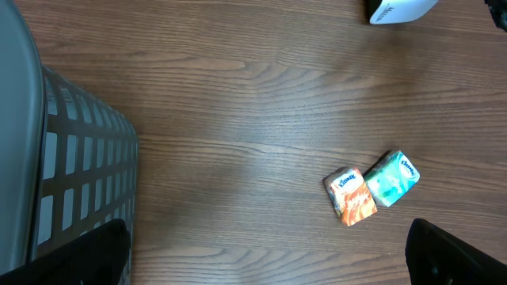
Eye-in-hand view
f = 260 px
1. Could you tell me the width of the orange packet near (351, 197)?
5.5 cm
